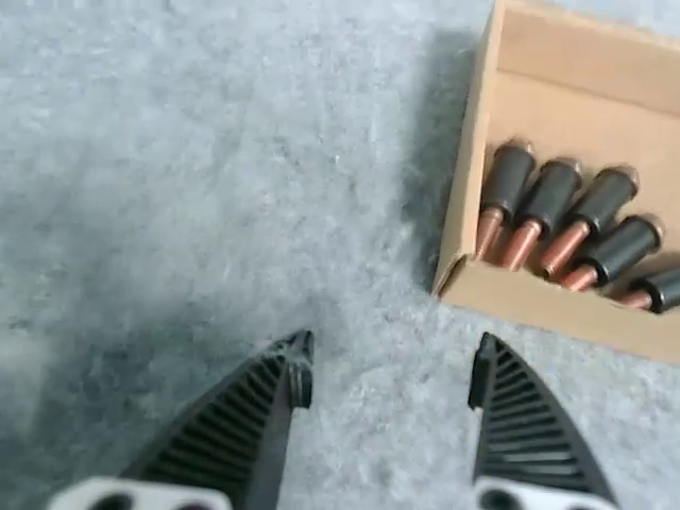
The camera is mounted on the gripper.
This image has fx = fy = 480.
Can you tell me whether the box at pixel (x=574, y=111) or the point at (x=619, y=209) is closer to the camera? The point at (x=619, y=209) is in front.
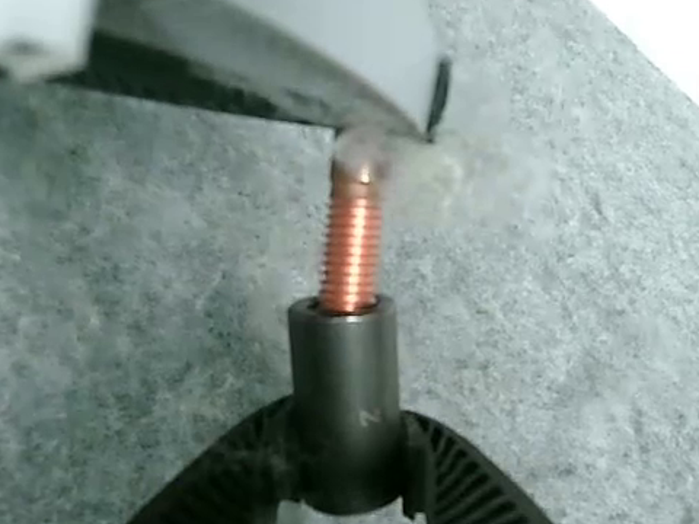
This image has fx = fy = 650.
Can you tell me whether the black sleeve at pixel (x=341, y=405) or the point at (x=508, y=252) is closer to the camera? The black sleeve at pixel (x=341, y=405) is in front.
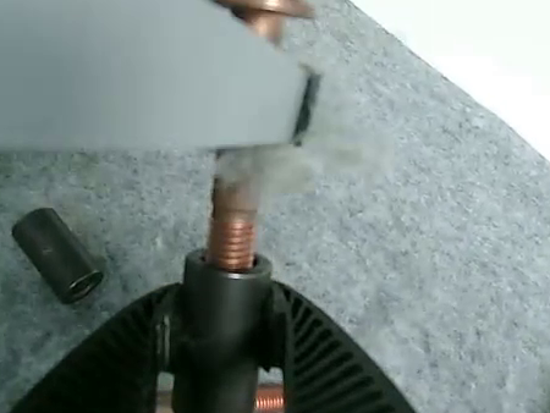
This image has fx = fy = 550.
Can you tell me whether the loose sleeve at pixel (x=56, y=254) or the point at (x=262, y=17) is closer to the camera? The point at (x=262, y=17) is in front.
